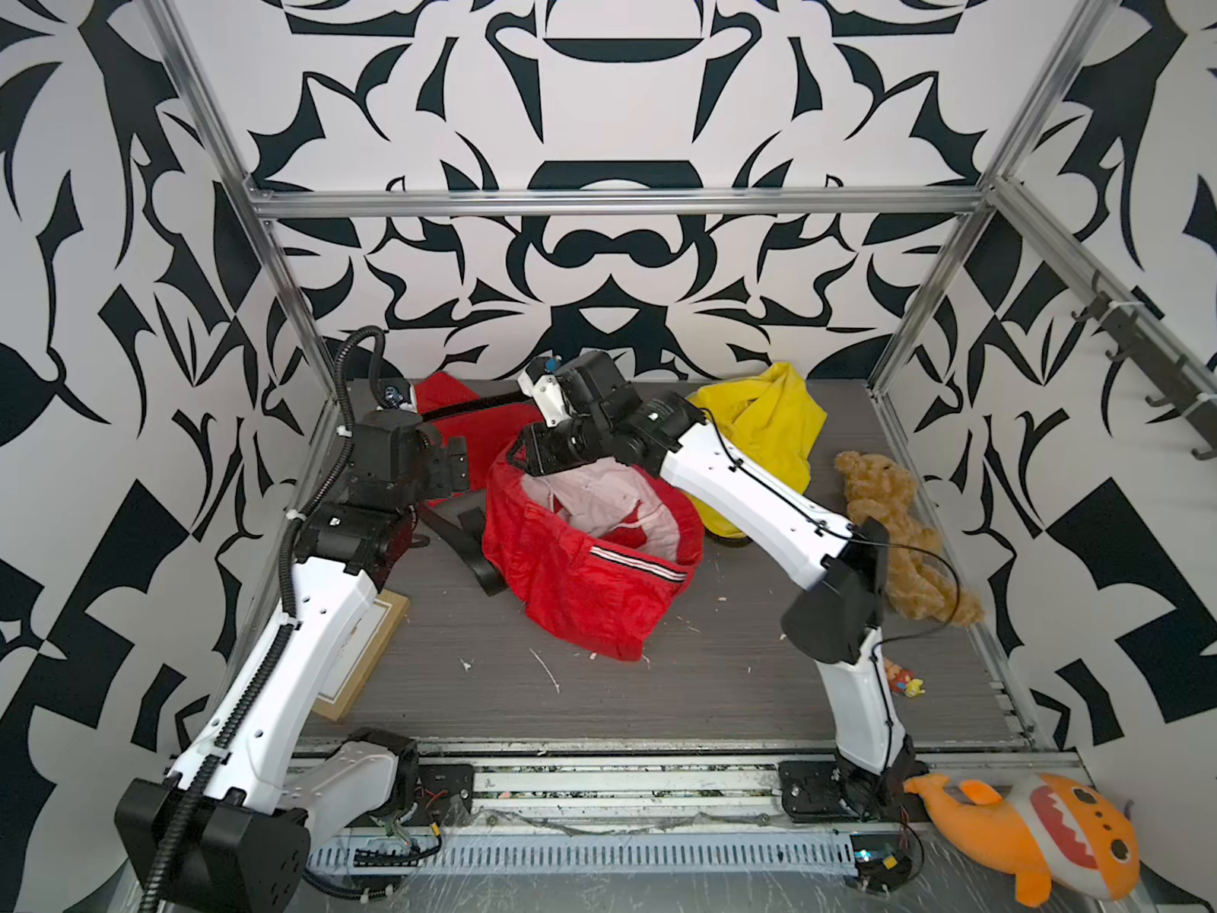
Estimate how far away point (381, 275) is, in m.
1.06
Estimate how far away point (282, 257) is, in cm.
101.8
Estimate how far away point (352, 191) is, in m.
0.94
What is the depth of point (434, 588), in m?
0.93
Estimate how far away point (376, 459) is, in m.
0.54
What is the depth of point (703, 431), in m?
0.58
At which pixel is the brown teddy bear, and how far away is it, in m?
(877, 488), 0.973 m
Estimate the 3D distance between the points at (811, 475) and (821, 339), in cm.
31.8
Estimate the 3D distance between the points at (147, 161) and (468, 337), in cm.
56.2
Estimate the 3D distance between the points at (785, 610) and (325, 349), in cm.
102.8
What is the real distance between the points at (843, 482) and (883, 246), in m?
0.43
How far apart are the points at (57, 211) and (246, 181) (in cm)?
34.2
